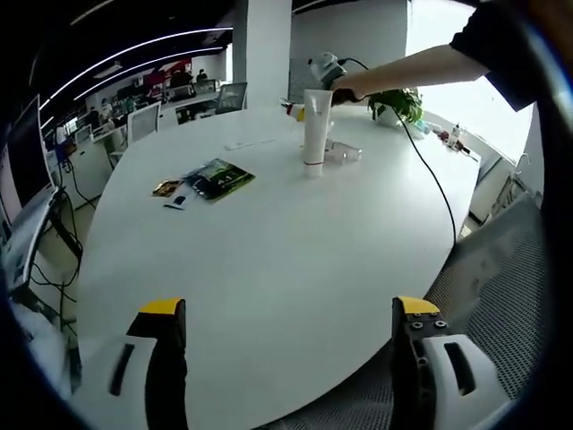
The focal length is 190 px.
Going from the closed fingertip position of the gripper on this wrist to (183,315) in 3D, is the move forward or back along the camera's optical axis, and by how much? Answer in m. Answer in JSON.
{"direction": "back", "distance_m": 0.039}

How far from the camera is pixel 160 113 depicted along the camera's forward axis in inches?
61.67

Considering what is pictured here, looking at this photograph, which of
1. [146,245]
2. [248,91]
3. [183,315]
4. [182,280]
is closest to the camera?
[183,315]

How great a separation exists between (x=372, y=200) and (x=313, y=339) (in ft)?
0.92

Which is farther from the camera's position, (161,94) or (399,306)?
(161,94)

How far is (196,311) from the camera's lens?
18.4 centimetres

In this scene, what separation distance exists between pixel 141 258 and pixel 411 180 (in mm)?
620

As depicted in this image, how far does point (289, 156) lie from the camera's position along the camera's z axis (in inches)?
18.88

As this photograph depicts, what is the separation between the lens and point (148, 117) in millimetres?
1174

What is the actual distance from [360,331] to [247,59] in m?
3.06

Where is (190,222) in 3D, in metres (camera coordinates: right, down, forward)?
(-0.172, 0.013, 0.293)

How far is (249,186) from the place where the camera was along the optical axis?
372mm

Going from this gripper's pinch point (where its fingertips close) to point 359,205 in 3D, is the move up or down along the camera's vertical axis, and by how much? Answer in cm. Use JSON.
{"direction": "up", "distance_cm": 6.8}

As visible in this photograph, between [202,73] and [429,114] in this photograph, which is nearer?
[429,114]

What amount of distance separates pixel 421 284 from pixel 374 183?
0.26m

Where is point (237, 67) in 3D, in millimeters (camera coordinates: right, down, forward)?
(-829, -2309, 2223)

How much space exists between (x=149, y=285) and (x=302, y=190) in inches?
12.36

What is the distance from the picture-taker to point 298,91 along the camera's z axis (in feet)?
10.11

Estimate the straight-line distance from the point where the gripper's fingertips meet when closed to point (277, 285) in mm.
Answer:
103

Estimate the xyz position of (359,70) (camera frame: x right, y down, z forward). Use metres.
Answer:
(1.020, -2.136, 2.057)

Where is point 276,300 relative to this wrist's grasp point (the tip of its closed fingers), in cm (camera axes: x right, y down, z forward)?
(-1.4, 4.9, 8.0)

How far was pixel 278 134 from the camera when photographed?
2.008 ft

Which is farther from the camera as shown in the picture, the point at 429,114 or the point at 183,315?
the point at 429,114

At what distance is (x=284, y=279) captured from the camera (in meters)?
0.23

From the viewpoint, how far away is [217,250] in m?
0.25

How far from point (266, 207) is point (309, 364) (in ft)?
0.82

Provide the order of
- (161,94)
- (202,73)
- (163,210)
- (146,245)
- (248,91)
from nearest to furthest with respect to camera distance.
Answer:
1. (146,245)
2. (163,210)
3. (248,91)
4. (161,94)
5. (202,73)
